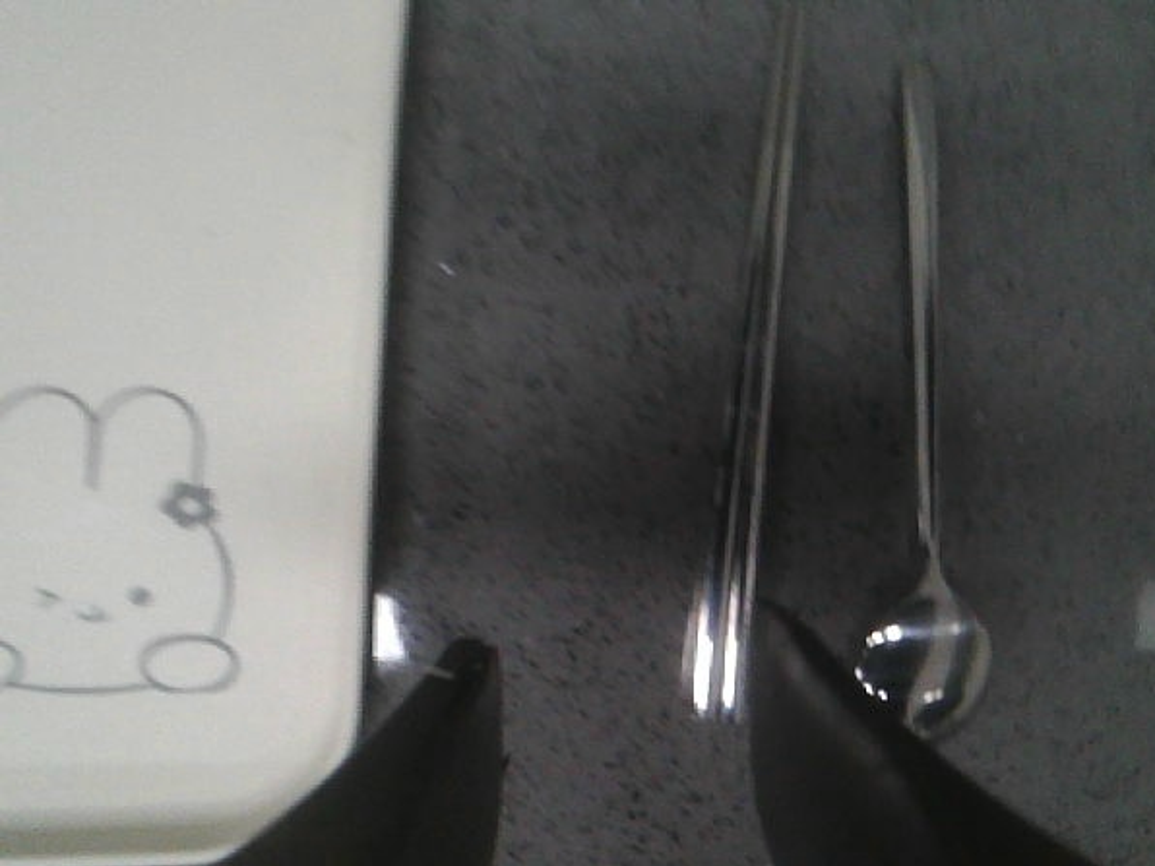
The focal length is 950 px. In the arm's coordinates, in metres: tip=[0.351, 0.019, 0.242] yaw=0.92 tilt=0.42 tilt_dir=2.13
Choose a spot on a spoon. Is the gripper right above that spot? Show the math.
Spoon: at (923, 663)
Where the gripper would land: (557, 590)
Offset right in the image: about 0.095 m
Offset up in the image: about -0.023 m
Image right, in the arm's axes = (cos(yaw), sin(yaw)) = (cos(0.92), sin(0.92)) = (0.606, 0.796)
Image up, in the arm's axes = (-sin(yaw), cos(yaw)) = (-0.796, 0.606)
Move = offset right * image right + offset up * image up = 0.095 * (0.606, 0.796) + (-0.023) * (-0.796, 0.606) = (0.076, 0.062) m
Target = tip + move = (0.351, 0.019) + (0.076, 0.062) = (0.427, 0.081) m
Length of the move = sqrt(0.076^2 + 0.062^2) = 0.098 m
Lined up (within 0.02 m)? 0.098 >= 0.02, so no
